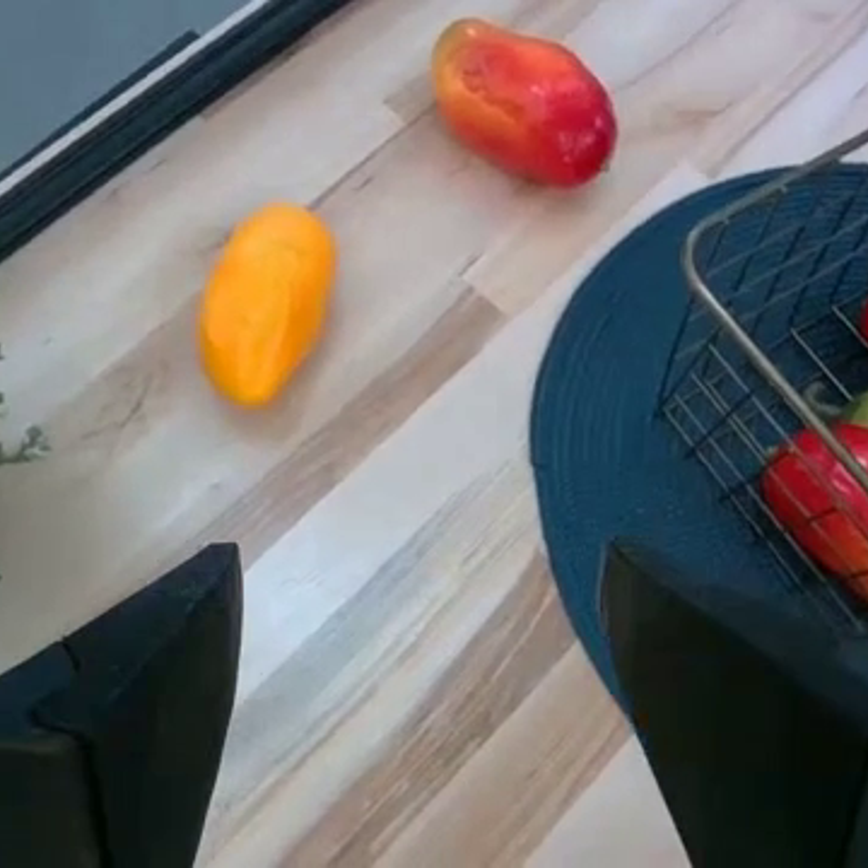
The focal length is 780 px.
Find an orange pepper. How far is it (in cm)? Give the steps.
Pixel: (273, 276)
Opposite edges: (205, 290), (322, 317)
Apparent size = sqrt((322 - 205)**2 + (317 - 290)**2) = 120 px
True size ~ 5.8 cm
Depth = focal length * true size / apparent size = 780 * 5.8 / 120 = 37.7 cm
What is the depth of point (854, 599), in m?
0.36
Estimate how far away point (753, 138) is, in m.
0.46
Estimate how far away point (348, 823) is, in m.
0.34
